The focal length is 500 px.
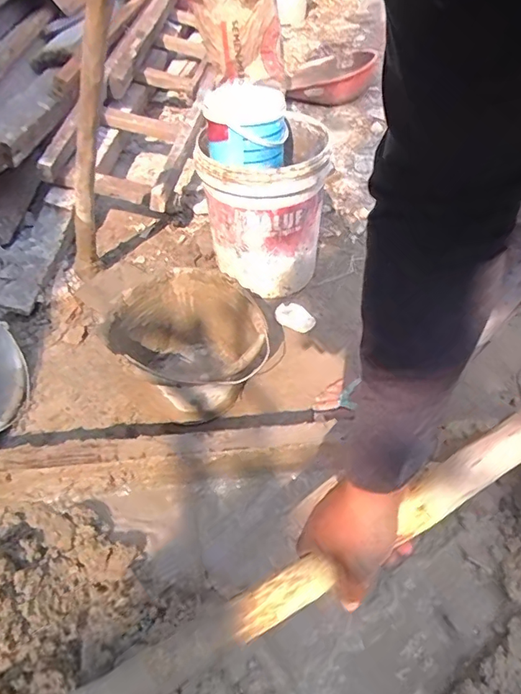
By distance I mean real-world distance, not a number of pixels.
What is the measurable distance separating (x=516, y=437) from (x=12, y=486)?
2.501 ft

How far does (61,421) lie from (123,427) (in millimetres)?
128

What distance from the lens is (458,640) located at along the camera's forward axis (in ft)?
2.288

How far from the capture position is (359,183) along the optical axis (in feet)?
5.387

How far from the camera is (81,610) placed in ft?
2.394

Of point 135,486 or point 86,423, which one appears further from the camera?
point 86,423

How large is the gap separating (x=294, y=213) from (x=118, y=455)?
0.637 metres

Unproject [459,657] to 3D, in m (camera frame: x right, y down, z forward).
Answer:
(0.264, 0.411, 0.685)

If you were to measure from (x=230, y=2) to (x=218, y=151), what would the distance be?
938 millimetres

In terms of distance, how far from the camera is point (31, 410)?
3.478 ft

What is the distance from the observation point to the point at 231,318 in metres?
1.042

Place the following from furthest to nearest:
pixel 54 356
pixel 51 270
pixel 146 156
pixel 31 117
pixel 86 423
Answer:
pixel 146 156 > pixel 31 117 > pixel 51 270 > pixel 54 356 > pixel 86 423

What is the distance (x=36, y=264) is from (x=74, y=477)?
65.1cm

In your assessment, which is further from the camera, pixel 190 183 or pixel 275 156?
pixel 190 183

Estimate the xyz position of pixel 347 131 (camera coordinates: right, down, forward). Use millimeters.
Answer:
(338, -840, 1902)

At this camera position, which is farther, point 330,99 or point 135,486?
point 330,99

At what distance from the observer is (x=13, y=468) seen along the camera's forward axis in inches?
32.43

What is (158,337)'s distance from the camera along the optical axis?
42.57 inches

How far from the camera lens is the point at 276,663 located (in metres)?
0.662

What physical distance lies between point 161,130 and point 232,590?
1544 mm

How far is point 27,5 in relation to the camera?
1.975 metres

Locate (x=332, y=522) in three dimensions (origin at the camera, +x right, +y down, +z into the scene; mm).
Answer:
(62, 152, 441)

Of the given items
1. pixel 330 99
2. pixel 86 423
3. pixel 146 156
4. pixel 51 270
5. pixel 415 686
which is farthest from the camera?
pixel 330 99
